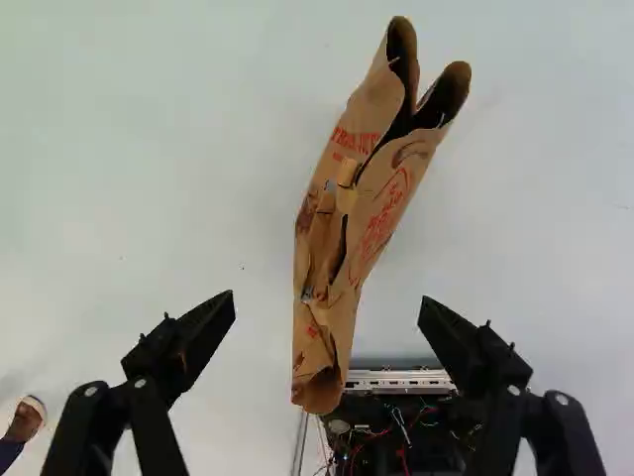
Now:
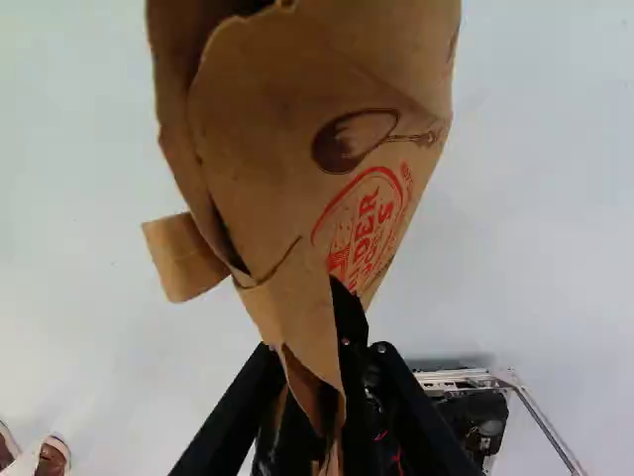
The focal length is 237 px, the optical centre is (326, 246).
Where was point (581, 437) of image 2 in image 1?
hidden
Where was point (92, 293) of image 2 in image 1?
[102, 286]
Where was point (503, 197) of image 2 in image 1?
[518, 198]
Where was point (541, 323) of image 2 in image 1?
[549, 324]
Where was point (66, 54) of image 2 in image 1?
[72, 44]
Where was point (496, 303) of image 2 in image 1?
[505, 304]
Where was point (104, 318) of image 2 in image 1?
[114, 311]
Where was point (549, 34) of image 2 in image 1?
[573, 30]
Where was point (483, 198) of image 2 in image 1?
[497, 199]
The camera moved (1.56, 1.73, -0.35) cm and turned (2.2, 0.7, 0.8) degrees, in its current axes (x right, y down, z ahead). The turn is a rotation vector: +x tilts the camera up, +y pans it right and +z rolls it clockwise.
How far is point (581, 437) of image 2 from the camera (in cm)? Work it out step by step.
Same point in image 1: hidden, so can't triangulate
Depth by eye ≈ 71.6 cm
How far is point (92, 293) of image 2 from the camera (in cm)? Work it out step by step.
Same point in image 1: (102, 286)
Lens distortion: small
With the camera's turn undone = (102, 286) rotated by (-2.2, -0.7, -0.8) degrees = (95, 299)
Shift in y = 299 − 293 = 6 px, too small to triangulate
Depth by eye ≈ 67.7 cm
